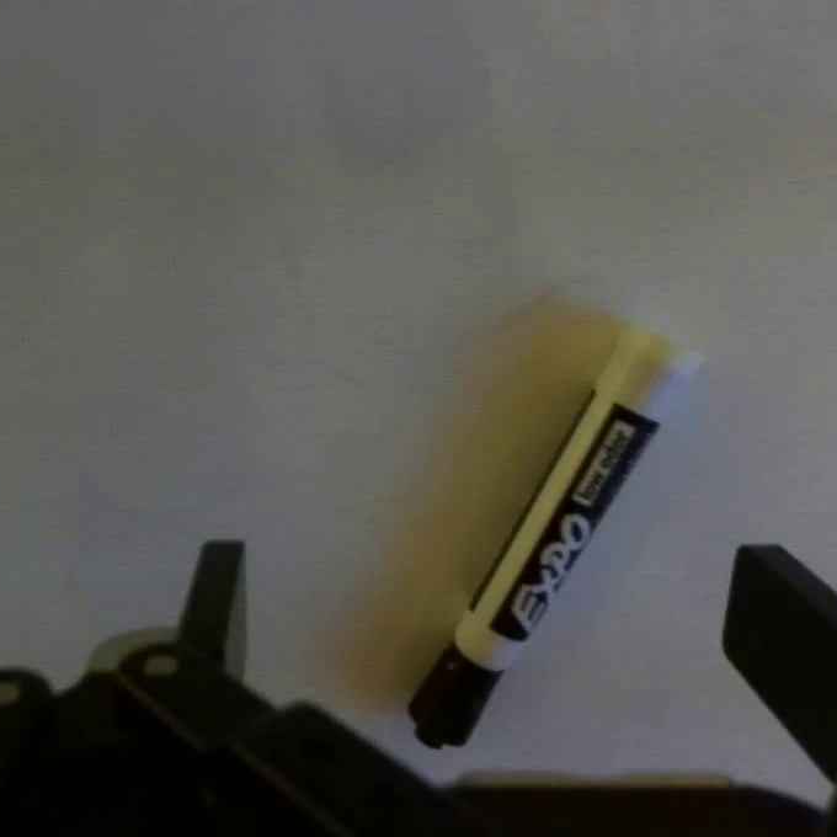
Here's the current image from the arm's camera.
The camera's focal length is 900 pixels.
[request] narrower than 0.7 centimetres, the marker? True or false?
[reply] False.
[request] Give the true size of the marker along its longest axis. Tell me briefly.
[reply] Maybe 12.3 centimetres.
